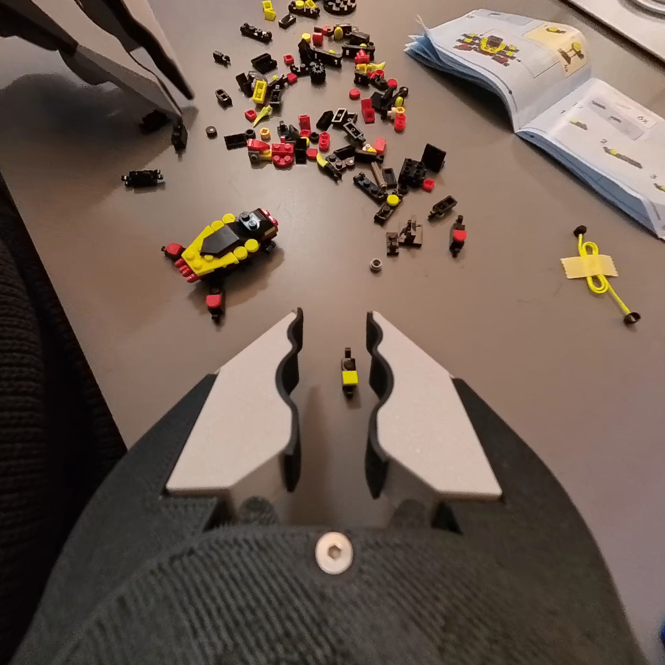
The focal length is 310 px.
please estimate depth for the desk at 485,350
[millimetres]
184 millimetres.
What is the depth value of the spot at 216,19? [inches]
12 inches.
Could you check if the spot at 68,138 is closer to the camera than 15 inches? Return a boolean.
True
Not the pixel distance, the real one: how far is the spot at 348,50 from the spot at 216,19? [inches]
5 inches.
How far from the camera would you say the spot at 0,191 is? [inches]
39 inches.
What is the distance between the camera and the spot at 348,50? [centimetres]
27 centimetres.
